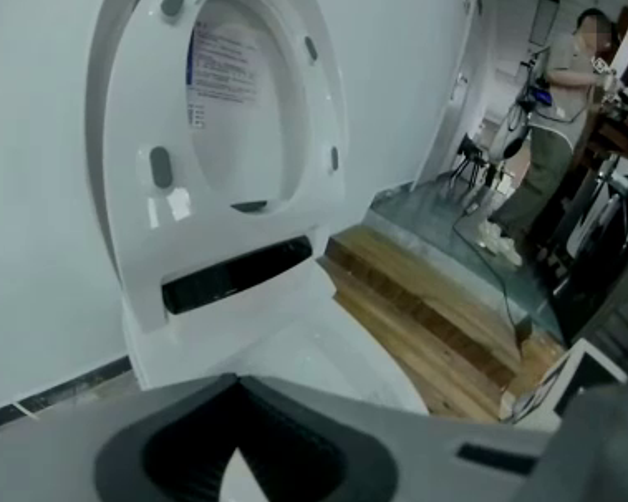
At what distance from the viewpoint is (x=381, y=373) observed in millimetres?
446

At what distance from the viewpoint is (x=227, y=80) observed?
0.299 m

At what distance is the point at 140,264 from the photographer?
0.204 m

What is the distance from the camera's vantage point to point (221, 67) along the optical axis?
0.926 feet

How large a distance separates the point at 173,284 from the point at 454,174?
4.757 m

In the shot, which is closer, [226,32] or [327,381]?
[226,32]

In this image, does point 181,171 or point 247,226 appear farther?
point 247,226

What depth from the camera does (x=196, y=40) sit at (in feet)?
0.787

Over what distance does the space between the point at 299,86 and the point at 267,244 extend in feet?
0.835

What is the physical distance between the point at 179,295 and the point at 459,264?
4.386ft

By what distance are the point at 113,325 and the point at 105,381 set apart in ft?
0.772

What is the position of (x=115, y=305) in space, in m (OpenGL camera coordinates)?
(-0.427, -0.125, -0.426)

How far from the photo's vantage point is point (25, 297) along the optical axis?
0.245 meters

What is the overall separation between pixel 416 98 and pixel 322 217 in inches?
47.21

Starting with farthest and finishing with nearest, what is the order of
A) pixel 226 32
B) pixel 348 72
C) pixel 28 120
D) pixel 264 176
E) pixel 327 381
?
pixel 348 72 > pixel 327 381 > pixel 264 176 > pixel 226 32 > pixel 28 120

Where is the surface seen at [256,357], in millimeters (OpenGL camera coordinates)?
(-114, -225, -493)

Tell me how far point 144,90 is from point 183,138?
58 millimetres

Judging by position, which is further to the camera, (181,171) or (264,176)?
(264,176)

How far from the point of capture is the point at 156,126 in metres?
0.182

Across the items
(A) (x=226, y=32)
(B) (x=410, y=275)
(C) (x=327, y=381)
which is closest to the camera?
(A) (x=226, y=32)

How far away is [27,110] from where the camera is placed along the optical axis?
152mm

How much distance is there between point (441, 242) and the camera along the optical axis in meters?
1.424

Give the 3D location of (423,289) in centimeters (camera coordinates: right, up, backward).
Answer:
(48.6, -16.4, -112.0)
